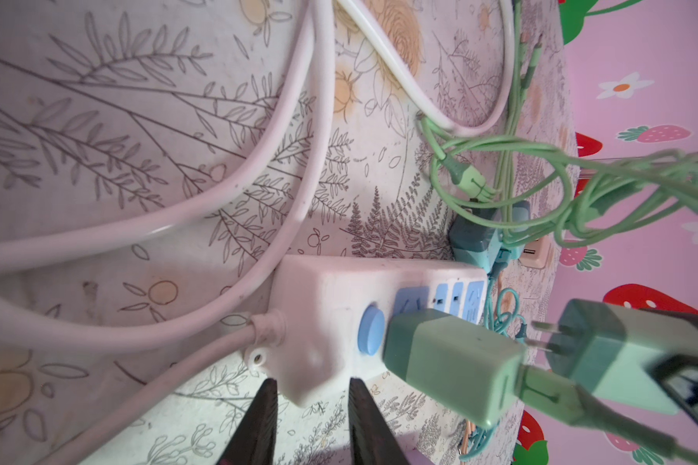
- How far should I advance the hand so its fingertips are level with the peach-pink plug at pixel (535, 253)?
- 234 mm.
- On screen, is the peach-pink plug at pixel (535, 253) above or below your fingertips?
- Above.
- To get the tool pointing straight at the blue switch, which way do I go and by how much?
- Right 22 mm, up 9 mm.
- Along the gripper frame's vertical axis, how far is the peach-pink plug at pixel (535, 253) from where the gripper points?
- Down 79 mm.
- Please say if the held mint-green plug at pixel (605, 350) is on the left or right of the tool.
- Right.
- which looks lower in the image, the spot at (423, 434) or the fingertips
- The spot at (423, 434).
